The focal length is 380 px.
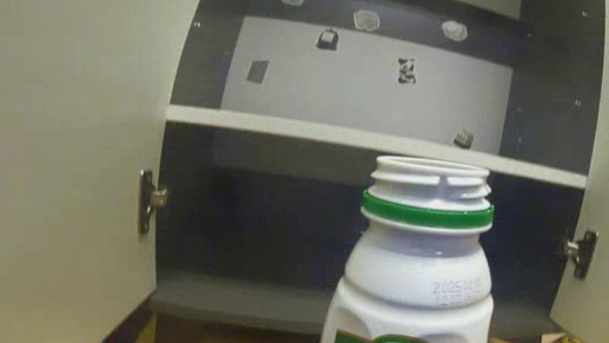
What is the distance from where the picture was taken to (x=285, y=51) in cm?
60.7

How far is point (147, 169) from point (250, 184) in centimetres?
26.0

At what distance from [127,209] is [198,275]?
0.20 metres

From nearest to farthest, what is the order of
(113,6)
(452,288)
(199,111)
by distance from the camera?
(452,288)
(113,6)
(199,111)

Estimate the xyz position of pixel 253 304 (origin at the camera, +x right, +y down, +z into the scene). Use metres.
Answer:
(-0.066, 0.174, 0.419)

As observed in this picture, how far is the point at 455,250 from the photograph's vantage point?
0.286 ft

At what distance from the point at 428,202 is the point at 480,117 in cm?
62.0

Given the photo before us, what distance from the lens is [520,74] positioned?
558 mm

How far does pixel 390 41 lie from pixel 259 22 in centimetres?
22.6

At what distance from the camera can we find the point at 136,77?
0.28 meters

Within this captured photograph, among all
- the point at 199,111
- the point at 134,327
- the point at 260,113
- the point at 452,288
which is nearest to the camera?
the point at 452,288

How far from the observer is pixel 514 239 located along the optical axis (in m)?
0.47

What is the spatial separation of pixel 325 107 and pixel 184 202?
29.3 centimetres

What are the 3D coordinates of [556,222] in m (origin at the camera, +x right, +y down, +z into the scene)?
(0.314, 0.069, 0.392)

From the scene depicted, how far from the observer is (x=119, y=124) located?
273 millimetres

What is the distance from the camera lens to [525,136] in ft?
1.70

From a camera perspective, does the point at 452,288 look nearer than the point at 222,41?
Yes

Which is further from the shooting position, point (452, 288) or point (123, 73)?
point (123, 73)

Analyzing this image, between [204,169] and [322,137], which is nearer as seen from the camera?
[322,137]

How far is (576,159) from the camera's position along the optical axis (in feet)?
1.25

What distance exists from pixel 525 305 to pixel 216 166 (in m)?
0.50

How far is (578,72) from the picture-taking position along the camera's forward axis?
1.283ft

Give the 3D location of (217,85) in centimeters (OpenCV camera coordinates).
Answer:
(-13.6, -14.7, 55.0)
